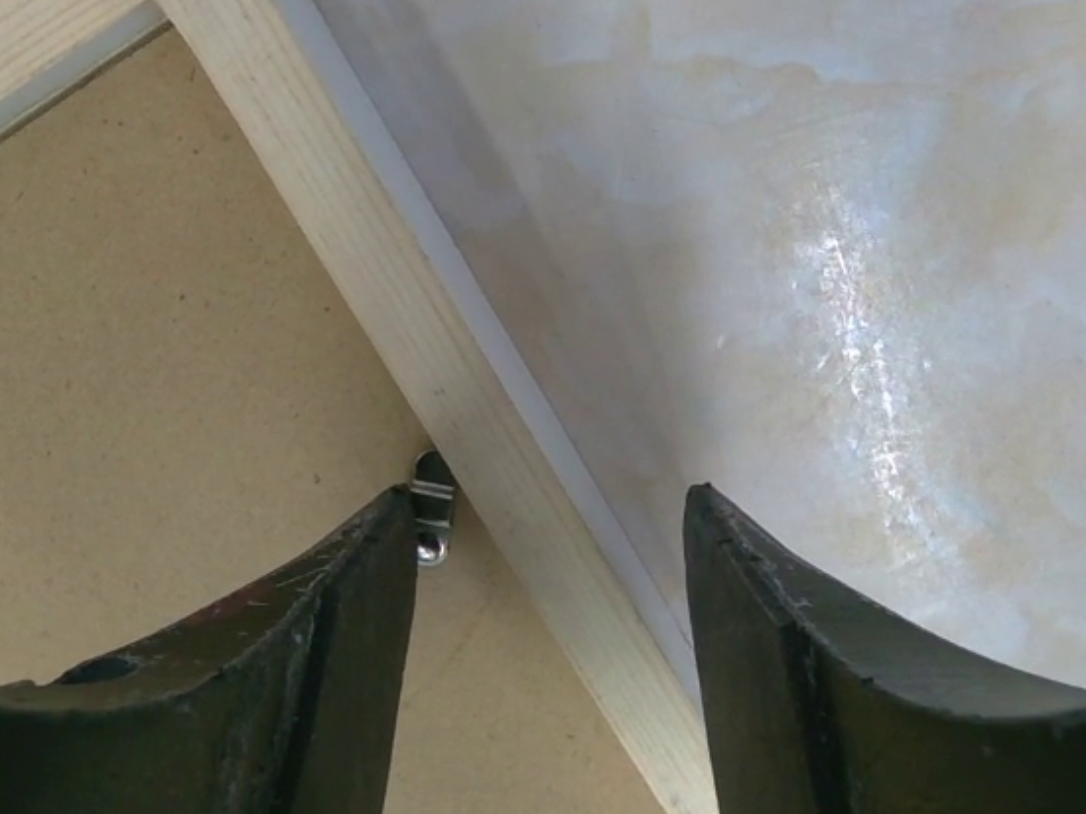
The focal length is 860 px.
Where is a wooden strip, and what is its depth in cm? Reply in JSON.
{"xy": [239, 6], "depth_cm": 12.1}
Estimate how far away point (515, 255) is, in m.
0.148
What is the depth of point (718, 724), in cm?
11.4
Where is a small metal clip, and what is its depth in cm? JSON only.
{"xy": [430, 479], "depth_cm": 15.3}
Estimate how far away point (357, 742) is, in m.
0.099
